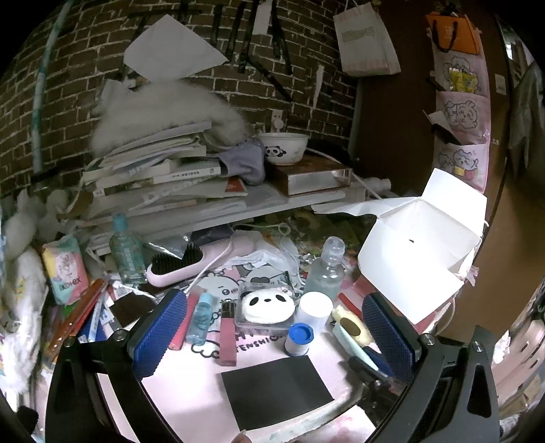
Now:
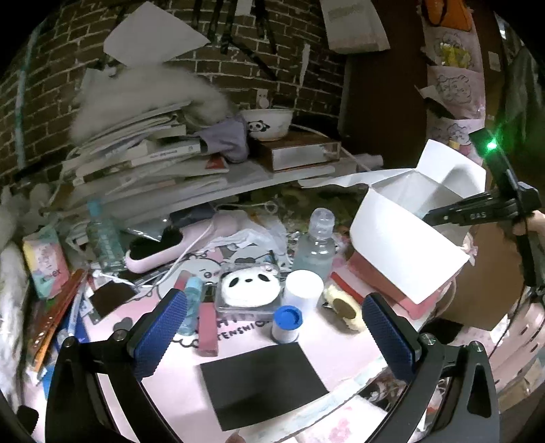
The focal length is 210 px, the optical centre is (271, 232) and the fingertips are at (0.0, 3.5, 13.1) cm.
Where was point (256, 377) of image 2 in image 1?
[269, 385]
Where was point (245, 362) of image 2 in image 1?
[259, 372]
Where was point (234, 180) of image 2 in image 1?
[253, 204]
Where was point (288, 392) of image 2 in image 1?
[297, 399]
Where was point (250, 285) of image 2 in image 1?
[269, 304]
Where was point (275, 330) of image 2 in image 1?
[288, 344]
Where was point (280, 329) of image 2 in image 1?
[293, 343]
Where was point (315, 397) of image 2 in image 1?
[322, 403]
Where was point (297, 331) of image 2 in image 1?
[308, 345]
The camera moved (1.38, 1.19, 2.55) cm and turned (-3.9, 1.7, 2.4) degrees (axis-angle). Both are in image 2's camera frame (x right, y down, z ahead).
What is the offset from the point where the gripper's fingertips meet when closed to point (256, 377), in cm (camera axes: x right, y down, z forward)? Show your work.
Match in image 1: (269, 385)
Lens distortion: too large to triangulate
Depth ≈ 15.0 cm
Right of the camera ≈ -1.3 cm
Down from the camera ≈ 12.6 cm
Offset = (right, down, depth) - fingertips = (-1.3, 12.6, 15.0) - (0.0, 3.5, 13.1) = (-1.3, 9.1, 1.9) cm
Between the fingers? no
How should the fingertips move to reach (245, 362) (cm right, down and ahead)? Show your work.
Match in image 1: (259, 372)
Lens distortion: too large to triangulate
Depth ≈ 16.1 cm
Right of the camera ≈ -2.4 cm
Down from the camera ≈ 11.7 cm
Offset = (right, down, depth) - fingertips = (-2.4, 11.7, 16.1) - (0.0, 3.5, 13.1) = (-2.4, 8.2, 3.0) cm
Between the fingers? no
